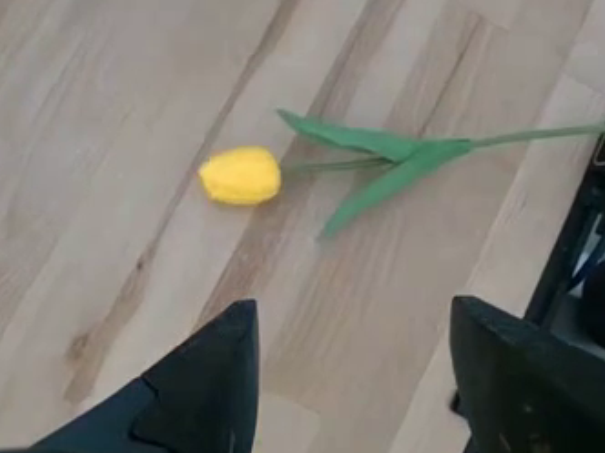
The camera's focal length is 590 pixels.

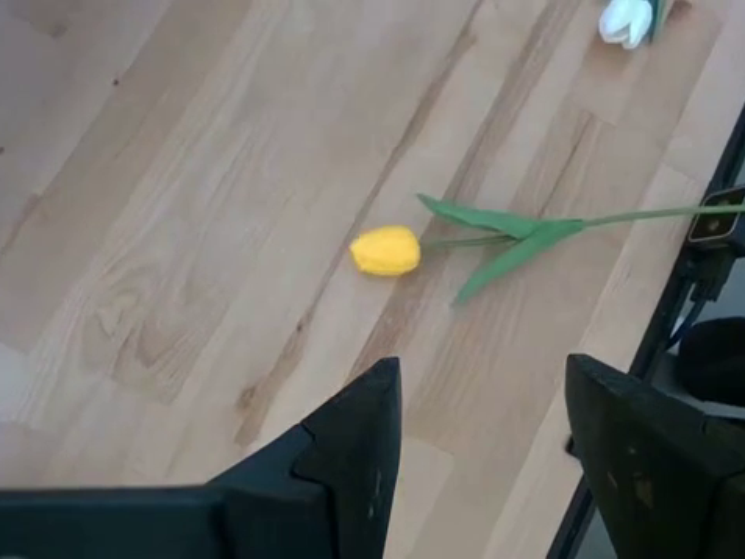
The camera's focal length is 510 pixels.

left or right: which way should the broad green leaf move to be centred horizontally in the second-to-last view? Left
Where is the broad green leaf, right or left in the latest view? Right
